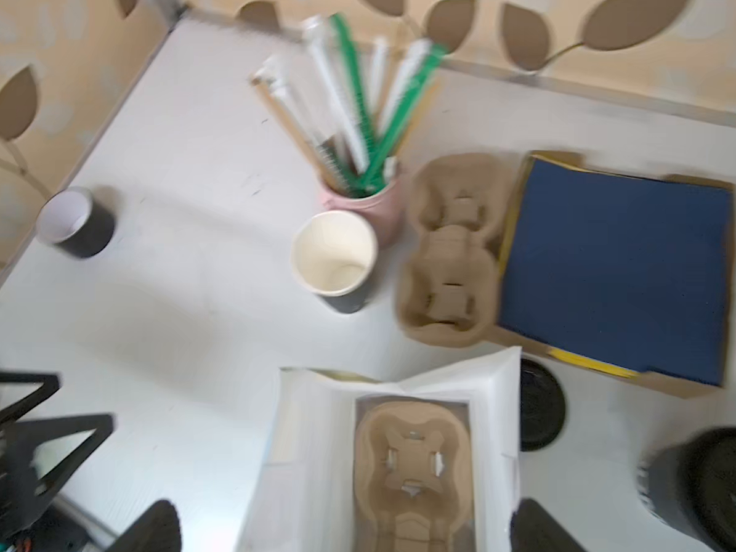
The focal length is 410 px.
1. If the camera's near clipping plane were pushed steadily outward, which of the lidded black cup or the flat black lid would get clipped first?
the lidded black cup
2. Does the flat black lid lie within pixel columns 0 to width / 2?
no
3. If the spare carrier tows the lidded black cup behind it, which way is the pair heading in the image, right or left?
left
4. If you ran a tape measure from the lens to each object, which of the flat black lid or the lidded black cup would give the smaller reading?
the lidded black cup
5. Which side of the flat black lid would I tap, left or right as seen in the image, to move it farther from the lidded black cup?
right
